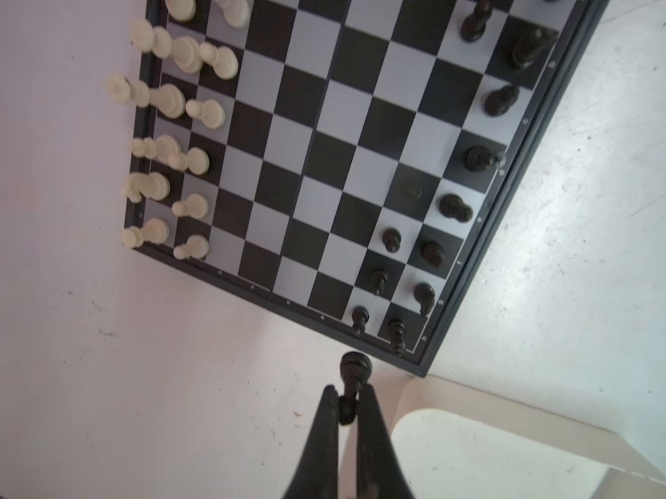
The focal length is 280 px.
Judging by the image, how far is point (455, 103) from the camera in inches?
6.10

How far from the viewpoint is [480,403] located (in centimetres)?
19.6

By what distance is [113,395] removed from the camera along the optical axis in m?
0.305

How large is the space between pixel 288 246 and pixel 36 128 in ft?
0.807

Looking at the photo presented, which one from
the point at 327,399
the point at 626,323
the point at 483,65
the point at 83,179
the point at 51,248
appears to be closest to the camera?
the point at 327,399

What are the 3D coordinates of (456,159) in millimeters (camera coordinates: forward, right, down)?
(162, 73, -50)

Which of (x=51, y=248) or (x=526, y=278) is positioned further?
(x=51, y=248)

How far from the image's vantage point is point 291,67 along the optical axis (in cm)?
16.9

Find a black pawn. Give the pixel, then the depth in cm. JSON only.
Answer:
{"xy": [356, 367], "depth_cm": 10.4}

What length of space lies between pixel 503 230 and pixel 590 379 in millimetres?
123

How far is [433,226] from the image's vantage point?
6.84 inches

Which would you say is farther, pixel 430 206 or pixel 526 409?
pixel 526 409

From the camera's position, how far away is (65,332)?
29.7cm

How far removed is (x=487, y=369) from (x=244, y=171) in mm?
224

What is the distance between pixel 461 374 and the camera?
0.215m

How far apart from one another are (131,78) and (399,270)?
0.241 meters

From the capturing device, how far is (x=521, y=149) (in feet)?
0.498

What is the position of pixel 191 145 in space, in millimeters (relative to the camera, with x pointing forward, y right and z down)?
(195, -97, -67)
